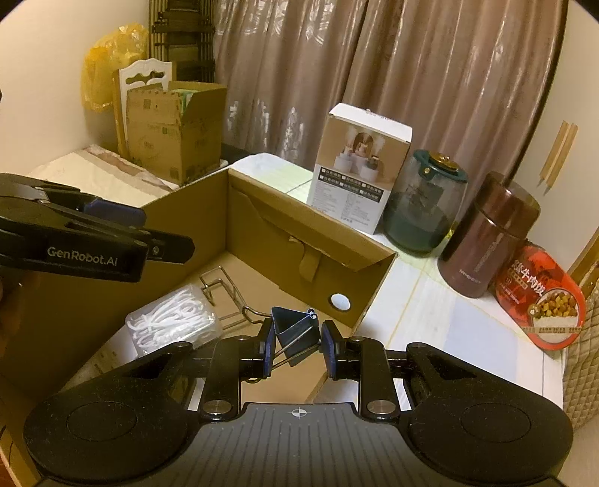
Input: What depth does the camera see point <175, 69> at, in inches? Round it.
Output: About 43 in.
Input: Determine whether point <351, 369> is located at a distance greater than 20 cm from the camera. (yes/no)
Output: No.
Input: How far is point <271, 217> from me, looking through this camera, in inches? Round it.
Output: About 12 in.
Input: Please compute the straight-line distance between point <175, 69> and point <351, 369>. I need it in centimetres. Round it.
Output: About 158 cm.
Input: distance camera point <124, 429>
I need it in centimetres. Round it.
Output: About 4 cm.
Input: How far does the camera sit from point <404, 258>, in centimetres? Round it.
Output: About 45 cm.
